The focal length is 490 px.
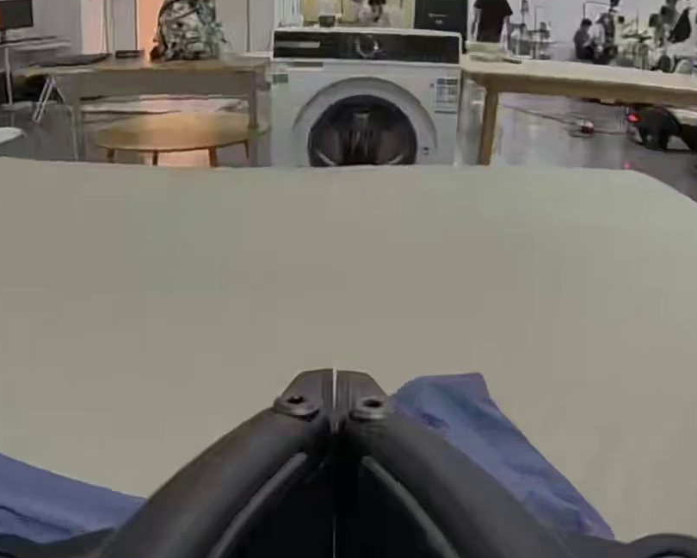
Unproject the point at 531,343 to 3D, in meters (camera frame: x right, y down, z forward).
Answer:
(0.185, 0.071, 0.481)

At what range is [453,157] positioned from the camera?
149.2cm

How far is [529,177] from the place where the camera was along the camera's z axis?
3.160ft

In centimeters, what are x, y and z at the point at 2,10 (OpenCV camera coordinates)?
(-379.8, -266.3, 381.8)

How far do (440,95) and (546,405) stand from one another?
1189 mm

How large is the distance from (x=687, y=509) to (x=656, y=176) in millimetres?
3403

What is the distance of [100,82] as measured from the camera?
147.2cm

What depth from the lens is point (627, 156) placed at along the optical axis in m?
3.449

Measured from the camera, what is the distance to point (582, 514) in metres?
0.289

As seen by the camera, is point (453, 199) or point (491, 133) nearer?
point (453, 199)

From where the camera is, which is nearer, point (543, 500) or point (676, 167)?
point (543, 500)

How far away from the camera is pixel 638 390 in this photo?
405 millimetres

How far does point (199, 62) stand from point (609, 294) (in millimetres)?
1436

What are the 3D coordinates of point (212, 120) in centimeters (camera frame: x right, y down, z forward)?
(-57.8, -65.6, 193.4)

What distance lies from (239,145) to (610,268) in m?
1.475

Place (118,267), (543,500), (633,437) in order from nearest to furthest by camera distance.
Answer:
(543,500)
(633,437)
(118,267)

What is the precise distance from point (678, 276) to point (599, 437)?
35.3cm

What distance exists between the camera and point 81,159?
1.789 meters

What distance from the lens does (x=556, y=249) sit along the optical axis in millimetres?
669

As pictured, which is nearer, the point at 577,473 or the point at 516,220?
the point at 577,473

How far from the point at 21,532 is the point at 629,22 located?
711.5 centimetres

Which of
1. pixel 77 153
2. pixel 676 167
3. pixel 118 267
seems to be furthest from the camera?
pixel 676 167

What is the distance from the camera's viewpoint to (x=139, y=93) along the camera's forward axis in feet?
4.970
